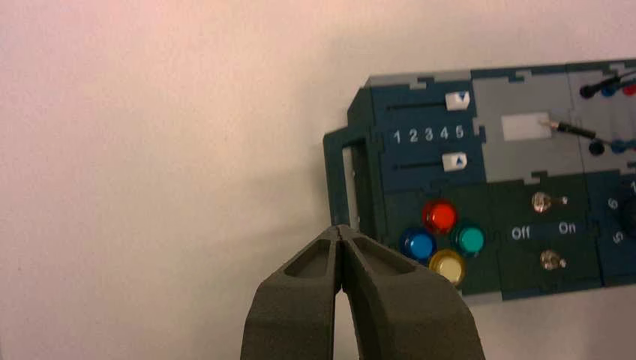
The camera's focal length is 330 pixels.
Measure the straight-line distance from pixel column 381, row 193 to pixel column 559, row 128. Use inches. No need to be exact. roughly 7 inches
Quick one: depth of pixel column 580, row 154, in inches? No need to be exact. Roughly 12 inches from the viewpoint.
I want to know how far pixel column 535, row 89 is from the camera. Use inches. No need to be exact. Depth: 12 inches.
If I'm looking through this camera, how far away is pixel column 297, row 235, in inches? No need to be exact. It's about 14 inches away.
Find the distance between pixel column 559, row 128 and the camera. Use inches. No need to be exact. 12 inches.
Work out which of pixel column 381, row 193 and pixel column 29, row 270 is closer to the camera. The nearer one is pixel column 381, row 193.
So how far away from us is pixel column 145, row 250 in this picture, in inches? No need to be exact. Somewhere near 14 inches.
